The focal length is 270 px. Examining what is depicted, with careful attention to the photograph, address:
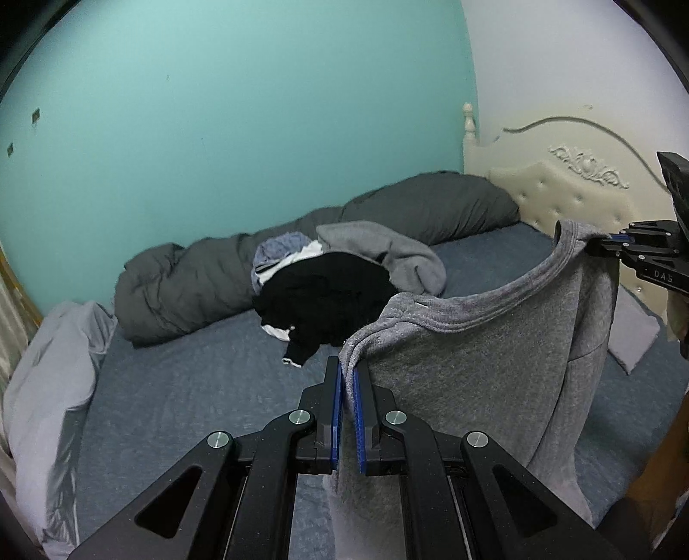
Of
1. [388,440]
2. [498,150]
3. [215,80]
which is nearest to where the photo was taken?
[388,440]

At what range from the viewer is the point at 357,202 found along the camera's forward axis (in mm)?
1104

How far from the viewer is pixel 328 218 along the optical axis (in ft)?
3.335

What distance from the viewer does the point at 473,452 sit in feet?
0.182

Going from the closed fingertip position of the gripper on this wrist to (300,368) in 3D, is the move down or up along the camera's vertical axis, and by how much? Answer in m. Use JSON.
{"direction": "down", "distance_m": 0.159}

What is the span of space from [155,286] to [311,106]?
0.929 m

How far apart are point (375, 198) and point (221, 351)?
2.788 ft

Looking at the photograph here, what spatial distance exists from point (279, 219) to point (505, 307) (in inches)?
44.18

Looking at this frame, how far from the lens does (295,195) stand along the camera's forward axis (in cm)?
110.1

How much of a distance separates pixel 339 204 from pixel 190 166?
2.277ft

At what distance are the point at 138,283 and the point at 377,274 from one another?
81.2cm

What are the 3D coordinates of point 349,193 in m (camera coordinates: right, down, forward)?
(0.012, -0.457, 1.181)

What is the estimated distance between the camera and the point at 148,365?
67.8 centimetres

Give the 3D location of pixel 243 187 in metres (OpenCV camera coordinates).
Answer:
(-0.431, -0.439, 0.998)

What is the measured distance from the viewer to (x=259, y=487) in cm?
4.7

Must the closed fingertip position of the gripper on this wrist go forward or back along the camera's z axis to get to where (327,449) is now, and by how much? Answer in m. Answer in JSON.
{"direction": "back", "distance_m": 0.064}

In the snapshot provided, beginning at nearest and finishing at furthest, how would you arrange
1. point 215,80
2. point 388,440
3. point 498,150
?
point 388,440 < point 215,80 < point 498,150

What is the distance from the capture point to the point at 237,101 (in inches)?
31.21

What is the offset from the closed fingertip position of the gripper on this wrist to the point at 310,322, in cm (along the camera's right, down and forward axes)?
(-9.3, 4.4, 55.7)

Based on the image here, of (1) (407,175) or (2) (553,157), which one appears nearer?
(2) (553,157)

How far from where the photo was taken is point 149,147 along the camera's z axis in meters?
0.739

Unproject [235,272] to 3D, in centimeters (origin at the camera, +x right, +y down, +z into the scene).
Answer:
(-35.9, -6.4, 80.8)

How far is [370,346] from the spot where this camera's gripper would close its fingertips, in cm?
2.2

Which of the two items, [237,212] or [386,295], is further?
[237,212]

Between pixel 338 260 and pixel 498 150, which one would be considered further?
pixel 498 150

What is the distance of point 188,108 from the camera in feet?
2.380

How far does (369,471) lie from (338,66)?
1271 mm
